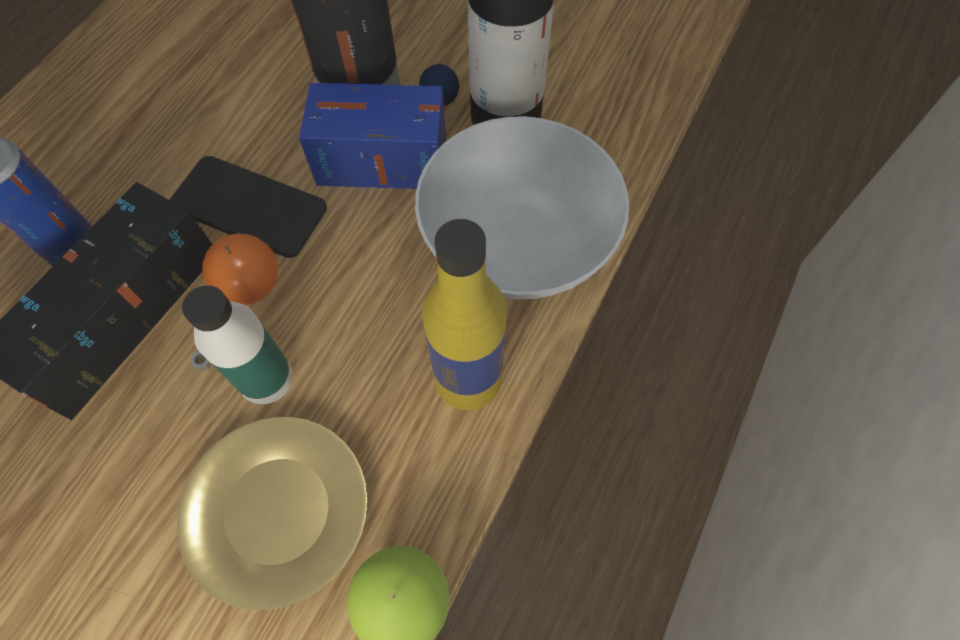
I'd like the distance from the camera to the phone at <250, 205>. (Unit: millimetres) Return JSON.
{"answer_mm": 677}
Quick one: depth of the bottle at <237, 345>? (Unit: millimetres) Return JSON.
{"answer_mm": 500}
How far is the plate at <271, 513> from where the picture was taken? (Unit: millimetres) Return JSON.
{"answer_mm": 554}
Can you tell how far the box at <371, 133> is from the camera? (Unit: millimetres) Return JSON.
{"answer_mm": 630}
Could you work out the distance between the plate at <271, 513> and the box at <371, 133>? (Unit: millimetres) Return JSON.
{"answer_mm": 345}
